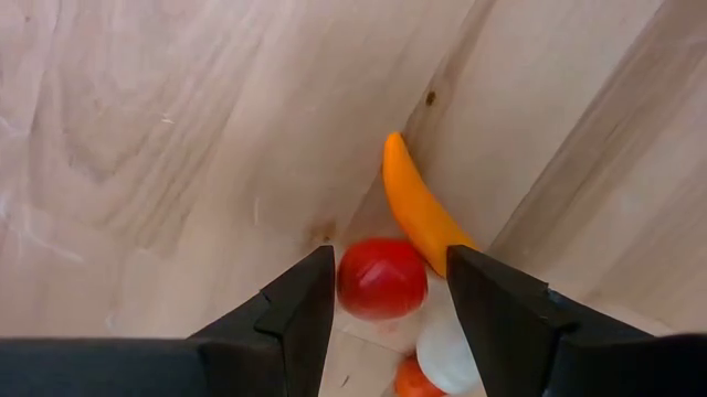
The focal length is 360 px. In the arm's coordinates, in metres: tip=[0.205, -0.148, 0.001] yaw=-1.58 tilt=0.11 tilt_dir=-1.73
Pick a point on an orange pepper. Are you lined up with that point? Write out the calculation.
Orange pepper: pixel (420, 204)
Going straight down, the gripper lands at: (389, 264)
Gap right in the picture: about 0.009 m
Gap up in the picture: about 0.018 m
Picture right, in the arm's axes = (cos(yaw), sin(yaw)) = (cos(-1.58), sin(-1.58)) = (-0.009, -1.000)
Picture up, in the arm's axes = (-sin(yaw), cos(yaw)) = (1.000, -0.009)
Move = gap right * picture right + gap up * picture up = 0.009 * (-0.009, -1.000) + 0.018 * (1.000, -0.009) = (0.018, -0.009) m
New position = tip + move = (0.205, -0.148) + (0.018, -0.009) = (0.223, -0.157) m
Distance to move = sqrt(0.018^2 + (-0.009)^2) = 0.02012 m
Lined up (within 0.02 m)? 0.02012 >= 0.02, so no
